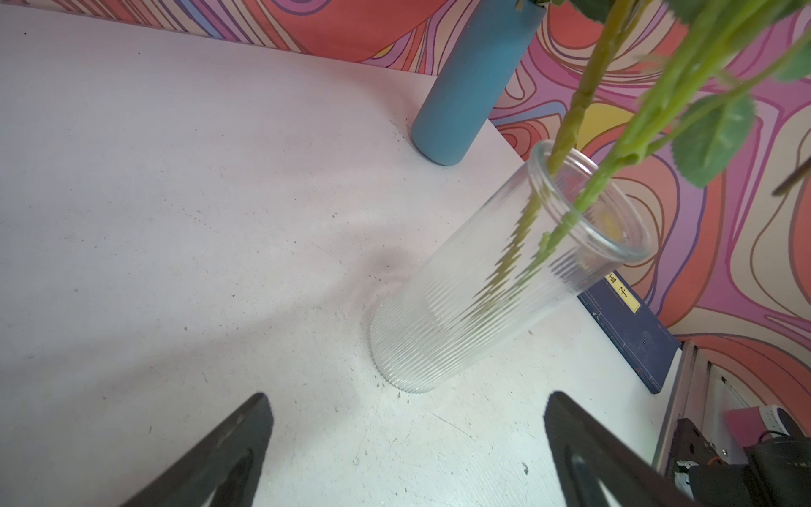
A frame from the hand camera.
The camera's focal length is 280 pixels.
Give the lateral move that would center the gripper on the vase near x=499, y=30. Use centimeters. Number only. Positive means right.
+11.1

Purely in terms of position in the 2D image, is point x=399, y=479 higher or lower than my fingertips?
lower

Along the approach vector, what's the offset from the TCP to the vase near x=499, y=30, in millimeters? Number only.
337

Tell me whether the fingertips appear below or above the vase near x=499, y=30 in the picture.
below

